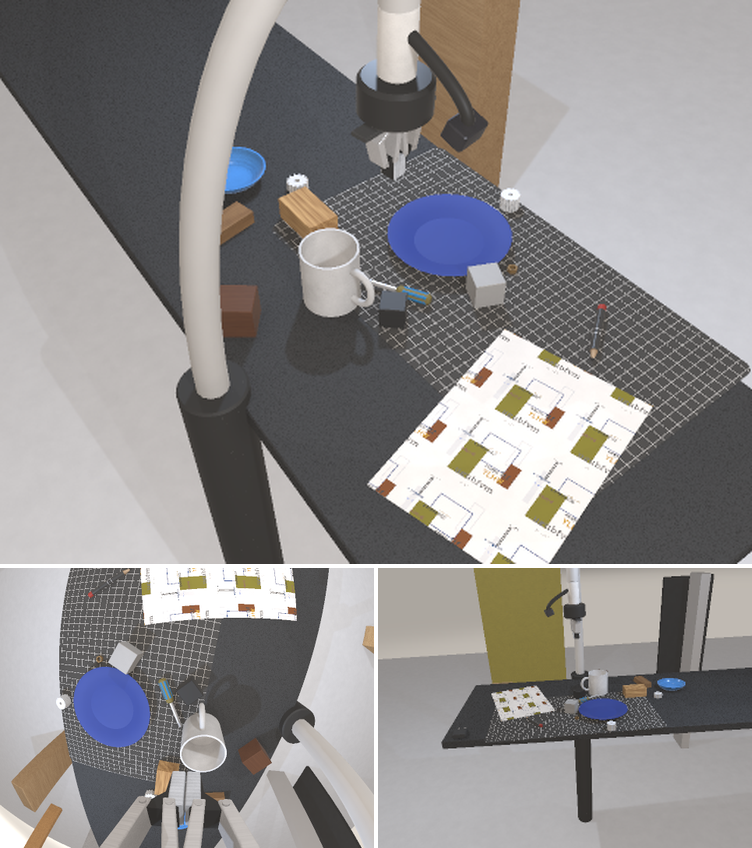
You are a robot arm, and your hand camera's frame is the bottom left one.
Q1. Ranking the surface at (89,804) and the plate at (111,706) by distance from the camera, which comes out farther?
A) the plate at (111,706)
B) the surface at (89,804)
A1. B)

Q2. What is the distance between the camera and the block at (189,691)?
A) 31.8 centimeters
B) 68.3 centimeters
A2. A)

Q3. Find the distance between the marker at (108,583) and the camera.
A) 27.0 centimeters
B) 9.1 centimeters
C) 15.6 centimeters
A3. A)

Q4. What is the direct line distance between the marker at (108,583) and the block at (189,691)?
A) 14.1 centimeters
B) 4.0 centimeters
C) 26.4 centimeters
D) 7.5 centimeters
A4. C)

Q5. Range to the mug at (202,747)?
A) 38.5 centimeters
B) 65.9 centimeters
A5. A)

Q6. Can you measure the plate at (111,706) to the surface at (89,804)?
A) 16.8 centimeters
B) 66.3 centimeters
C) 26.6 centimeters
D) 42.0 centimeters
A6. D)

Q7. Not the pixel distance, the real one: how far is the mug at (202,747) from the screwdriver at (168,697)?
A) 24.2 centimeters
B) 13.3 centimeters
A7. B)

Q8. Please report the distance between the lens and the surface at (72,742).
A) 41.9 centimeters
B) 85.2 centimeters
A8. A)

